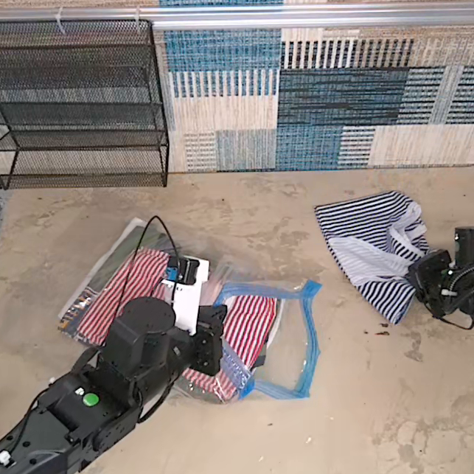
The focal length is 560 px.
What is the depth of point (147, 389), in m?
0.610
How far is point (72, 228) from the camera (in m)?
1.157
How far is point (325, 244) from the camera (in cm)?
111.1
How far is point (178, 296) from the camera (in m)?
0.664
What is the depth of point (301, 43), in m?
1.028
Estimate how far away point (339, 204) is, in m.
1.170
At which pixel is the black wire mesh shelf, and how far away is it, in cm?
(42, 96), 110.2 cm
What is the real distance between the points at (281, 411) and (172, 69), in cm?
65.2
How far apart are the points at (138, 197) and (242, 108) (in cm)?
29.2
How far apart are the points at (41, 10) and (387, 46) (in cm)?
61.9
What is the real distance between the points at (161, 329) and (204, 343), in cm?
11.4
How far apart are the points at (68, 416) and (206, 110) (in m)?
0.735
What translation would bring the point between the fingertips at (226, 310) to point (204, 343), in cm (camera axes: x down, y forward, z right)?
2.6, -9.9, -2.5
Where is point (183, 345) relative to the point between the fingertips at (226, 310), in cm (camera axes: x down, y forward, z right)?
2.5, -11.1, -4.9
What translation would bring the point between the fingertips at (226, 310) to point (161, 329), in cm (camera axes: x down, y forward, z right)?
-0.9, -20.1, -6.2
